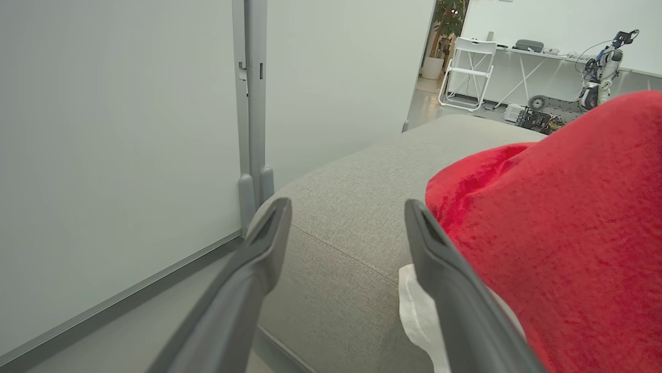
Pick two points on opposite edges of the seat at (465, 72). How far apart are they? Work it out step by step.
Actual size ≈ 54.1 cm
Edge pixels: (447, 67), (489, 79)
Size in pixels = √((489 - 447)² + (79 - 67)²) = 44 px
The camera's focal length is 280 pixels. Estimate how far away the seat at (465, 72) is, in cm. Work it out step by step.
Distance from the camera = focal length × actual size / size in pixels = 280 × 54.1 / 44 = 344.3 cm
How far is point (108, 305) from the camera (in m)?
0.534
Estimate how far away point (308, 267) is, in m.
0.379
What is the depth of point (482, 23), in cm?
353.9
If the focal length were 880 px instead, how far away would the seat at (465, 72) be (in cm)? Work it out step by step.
Distance from the camera = focal length × actual size / size in pixels = 880 × 54.1 / 44 = 1082.0 cm
